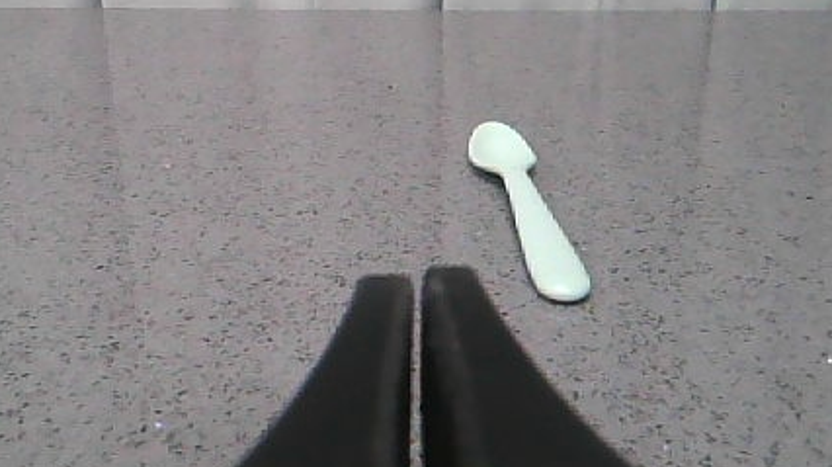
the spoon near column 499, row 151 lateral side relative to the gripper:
right
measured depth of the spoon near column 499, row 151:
48 cm
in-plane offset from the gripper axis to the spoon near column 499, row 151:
right: 5 cm, down: 13 cm
